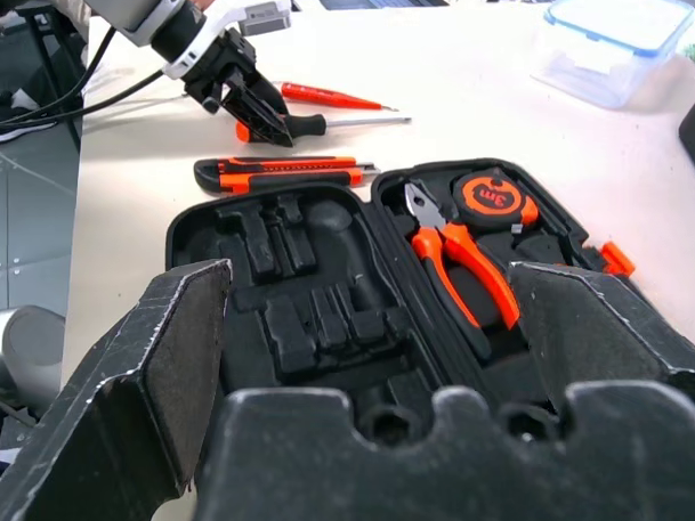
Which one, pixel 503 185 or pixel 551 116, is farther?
pixel 551 116

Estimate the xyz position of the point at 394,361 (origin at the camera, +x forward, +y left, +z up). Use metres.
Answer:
(0.267, -0.028, -0.060)

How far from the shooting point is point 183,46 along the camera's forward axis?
33.6 centimetres

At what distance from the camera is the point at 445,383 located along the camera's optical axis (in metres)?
0.248

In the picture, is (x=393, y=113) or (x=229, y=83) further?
(x=393, y=113)

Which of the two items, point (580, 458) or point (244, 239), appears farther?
point (244, 239)

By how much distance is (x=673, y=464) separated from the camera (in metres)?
0.043

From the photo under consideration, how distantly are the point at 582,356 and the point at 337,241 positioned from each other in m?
0.252

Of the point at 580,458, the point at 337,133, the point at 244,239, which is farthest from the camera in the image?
the point at 337,133

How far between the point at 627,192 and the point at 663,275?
0.100 meters

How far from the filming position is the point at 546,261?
310mm

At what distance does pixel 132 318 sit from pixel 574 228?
0.333m

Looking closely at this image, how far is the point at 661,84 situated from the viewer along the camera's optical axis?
0.550 metres

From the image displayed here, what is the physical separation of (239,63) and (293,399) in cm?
35.6

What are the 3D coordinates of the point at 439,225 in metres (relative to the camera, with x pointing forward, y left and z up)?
(0.325, -0.066, 0.025)

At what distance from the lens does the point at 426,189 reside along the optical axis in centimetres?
35.2

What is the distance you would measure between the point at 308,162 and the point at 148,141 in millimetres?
146

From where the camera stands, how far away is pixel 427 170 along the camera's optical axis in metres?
0.360

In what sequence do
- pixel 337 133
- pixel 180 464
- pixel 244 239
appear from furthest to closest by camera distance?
pixel 337 133, pixel 244 239, pixel 180 464

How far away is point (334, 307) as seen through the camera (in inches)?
10.94

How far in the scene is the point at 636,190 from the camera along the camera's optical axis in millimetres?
405

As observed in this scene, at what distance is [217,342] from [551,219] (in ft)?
1.019

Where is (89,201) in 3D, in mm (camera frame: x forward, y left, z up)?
(346, 199, 46)
